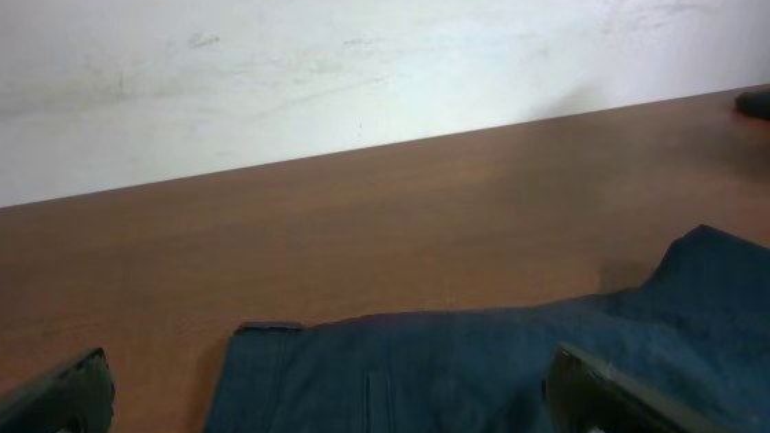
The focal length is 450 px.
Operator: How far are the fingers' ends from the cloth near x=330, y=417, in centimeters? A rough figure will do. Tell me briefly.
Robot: 16 cm from the fingertips.
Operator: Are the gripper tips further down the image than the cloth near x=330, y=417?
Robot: No.
